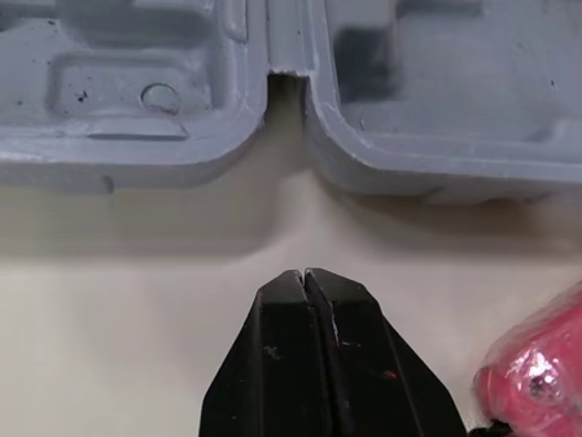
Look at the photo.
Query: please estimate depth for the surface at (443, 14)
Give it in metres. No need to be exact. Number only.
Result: 0.13
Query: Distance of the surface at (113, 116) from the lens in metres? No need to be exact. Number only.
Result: 0.10
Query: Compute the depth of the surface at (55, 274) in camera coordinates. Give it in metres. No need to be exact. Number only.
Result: 0.09
